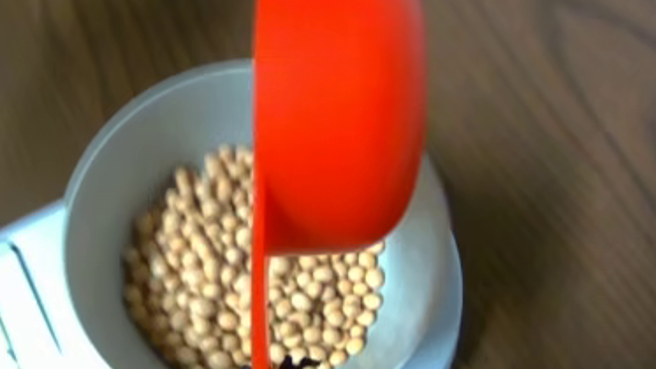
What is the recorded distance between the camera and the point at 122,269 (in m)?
0.197

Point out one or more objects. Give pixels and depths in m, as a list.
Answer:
- glossy red scoop (340, 83): 0.093 m

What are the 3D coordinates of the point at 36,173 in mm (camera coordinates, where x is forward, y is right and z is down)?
(265, -144, -6)

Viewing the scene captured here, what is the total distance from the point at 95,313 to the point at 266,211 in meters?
0.101

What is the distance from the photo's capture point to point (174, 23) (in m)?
0.309

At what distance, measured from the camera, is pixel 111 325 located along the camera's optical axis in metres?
0.172

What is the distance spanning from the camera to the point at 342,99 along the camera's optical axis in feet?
0.306

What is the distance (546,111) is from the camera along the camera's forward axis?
0.989ft

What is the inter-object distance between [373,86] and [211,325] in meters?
0.125

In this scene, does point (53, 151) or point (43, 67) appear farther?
point (43, 67)

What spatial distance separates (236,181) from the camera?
21.9 cm

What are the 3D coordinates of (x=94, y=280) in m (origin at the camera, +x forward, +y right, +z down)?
(0.176, -0.076, 0.031)

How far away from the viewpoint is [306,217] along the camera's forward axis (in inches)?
3.88

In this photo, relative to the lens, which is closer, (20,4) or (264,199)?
(264,199)

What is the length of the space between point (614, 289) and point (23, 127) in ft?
0.950

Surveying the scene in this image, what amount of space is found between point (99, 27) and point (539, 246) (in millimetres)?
250

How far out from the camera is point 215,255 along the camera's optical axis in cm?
19.9

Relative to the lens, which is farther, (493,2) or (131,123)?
(493,2)
